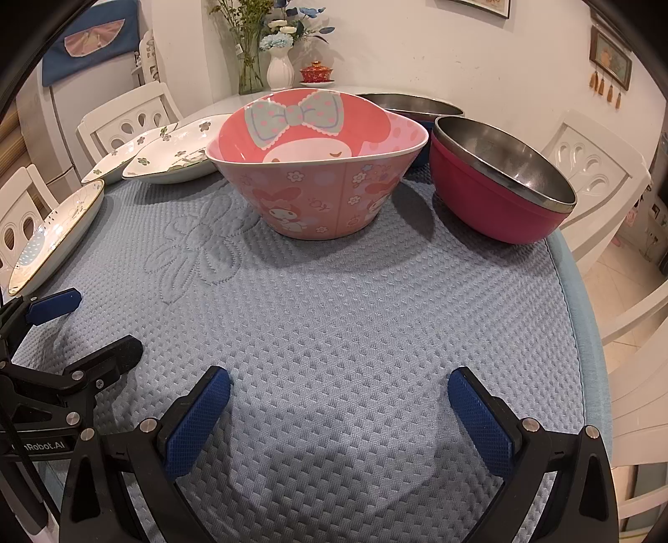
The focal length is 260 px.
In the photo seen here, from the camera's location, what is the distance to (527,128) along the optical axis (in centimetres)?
57.9

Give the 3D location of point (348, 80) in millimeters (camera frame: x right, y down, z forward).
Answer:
(42, -734, 650)

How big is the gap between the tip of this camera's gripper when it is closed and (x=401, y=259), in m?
0.07

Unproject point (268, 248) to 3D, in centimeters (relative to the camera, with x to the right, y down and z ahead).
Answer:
(-4.3, -3.0, 15.7)

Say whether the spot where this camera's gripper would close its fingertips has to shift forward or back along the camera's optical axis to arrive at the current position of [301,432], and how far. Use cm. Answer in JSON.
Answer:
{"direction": "back", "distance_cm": 3.4}

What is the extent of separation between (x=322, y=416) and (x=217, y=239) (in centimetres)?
13.7

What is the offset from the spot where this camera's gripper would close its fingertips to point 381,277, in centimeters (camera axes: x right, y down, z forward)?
(2.5, -4.7, 1.4)

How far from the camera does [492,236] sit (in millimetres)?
142

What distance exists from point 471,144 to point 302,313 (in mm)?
184

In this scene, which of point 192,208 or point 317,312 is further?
point 192,208

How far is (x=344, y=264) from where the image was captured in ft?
0.49

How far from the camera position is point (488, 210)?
0.12 metres

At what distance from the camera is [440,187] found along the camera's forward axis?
0.15 meters

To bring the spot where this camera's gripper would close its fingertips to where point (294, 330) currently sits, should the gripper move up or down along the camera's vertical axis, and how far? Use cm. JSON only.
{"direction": "up", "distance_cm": 2.0}

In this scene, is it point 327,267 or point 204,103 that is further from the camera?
point 204,103

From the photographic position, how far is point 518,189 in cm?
9.9

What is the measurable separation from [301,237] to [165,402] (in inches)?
4.62

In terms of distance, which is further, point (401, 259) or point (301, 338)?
point (401, 259)

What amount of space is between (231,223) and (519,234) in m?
0.20

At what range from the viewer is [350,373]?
111mm

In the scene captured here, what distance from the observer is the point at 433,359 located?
115 millimetres

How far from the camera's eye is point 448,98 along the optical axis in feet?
2.03

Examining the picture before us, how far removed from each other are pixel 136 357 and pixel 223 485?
0.261 feet

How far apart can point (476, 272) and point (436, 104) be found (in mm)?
188

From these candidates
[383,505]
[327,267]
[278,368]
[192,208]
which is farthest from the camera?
[192,208]

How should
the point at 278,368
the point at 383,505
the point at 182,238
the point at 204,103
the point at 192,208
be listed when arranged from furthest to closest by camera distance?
1. the point at 204,103
2. the point at 192,208
3. the point at 182,238
4. the point at 278,368
5. the point at 383,505

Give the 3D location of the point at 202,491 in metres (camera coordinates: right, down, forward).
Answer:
(-0.056, 0.081, 0.073)
